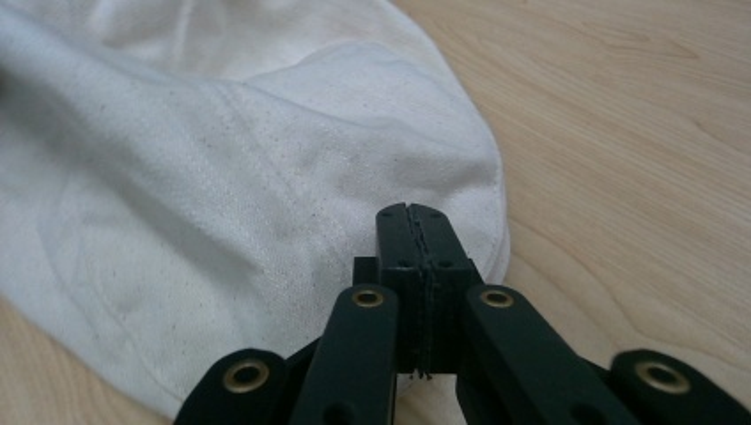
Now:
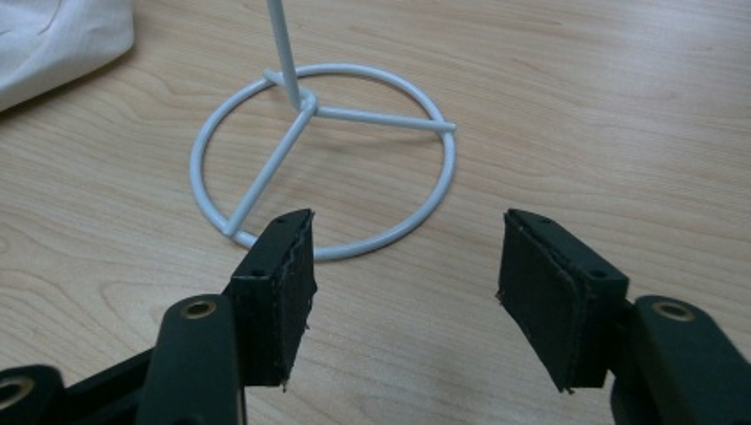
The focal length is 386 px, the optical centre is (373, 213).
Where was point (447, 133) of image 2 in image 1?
out of view
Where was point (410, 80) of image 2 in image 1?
out of view
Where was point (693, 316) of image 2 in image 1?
on the gripper
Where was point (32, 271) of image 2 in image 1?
out of view
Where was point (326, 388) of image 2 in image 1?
out of view
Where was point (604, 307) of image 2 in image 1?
on the gripper
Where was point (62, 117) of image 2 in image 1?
hidden
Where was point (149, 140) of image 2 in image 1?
out of view
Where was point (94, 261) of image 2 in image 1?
out of view
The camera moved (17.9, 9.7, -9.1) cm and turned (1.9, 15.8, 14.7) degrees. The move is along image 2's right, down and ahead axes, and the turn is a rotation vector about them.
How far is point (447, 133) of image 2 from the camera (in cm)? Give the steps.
Match in image 1: out of view, so can't triangulate
Depth ≈ 20.1 cm
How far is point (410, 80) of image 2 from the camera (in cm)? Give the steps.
Match in image 1: out of view, so can't triangulate
Depth ≈ 23.4 cm
